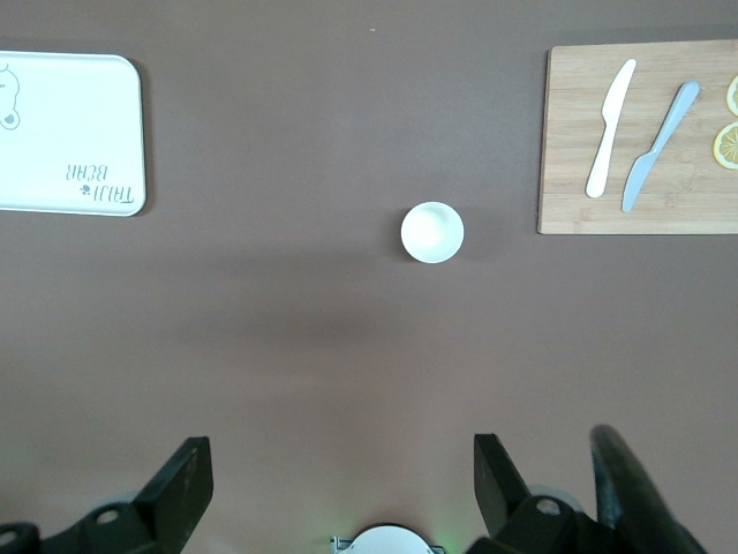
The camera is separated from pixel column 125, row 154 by 0.641 metres.
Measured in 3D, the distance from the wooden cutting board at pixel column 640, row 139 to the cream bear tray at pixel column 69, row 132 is 0.791 metres.
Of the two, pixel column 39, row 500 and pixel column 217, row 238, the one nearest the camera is pixel column 217, row 238.
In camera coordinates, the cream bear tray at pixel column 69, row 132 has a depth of 0.642 metres.
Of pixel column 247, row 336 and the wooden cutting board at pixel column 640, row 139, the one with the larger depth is pixel column 247, row 336.
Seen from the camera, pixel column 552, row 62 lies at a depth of 0.568 metres.
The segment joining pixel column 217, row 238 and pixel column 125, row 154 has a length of 0.177 metres.
